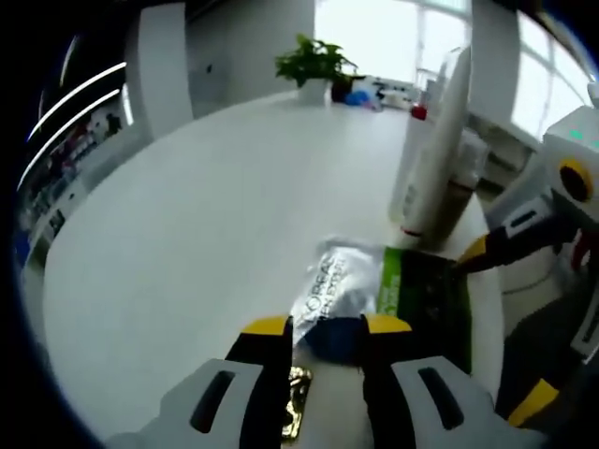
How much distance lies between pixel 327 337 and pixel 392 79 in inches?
91.09

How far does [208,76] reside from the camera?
6.100ft

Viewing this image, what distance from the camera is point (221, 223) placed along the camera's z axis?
0.219 meters

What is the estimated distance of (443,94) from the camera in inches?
3.25

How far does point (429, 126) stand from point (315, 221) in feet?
0.493

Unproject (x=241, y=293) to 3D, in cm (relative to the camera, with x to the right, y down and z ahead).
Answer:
(-6.7, 5.4, 15.8)

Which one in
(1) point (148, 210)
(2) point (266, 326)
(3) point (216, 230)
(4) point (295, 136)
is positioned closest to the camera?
(2) point (266, 326)

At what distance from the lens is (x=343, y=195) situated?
0.254 meters

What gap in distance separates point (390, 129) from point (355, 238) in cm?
45.5

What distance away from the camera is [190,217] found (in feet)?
0.749

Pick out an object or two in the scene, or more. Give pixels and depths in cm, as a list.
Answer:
- potted plant [314, 61]: 64.6 cm
- pouch [374, 285]: 16.1 cm

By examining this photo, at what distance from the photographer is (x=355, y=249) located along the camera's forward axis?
191 millimetres

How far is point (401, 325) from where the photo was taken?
0.085 meters

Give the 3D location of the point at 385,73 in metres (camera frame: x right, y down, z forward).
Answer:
(0.692, -1.651, 1.518)

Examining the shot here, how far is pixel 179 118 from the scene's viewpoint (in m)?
1.797

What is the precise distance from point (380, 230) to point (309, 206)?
0.292 feet

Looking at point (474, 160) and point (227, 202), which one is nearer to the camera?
point (474, 160)

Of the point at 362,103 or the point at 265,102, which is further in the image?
the point at 265,102
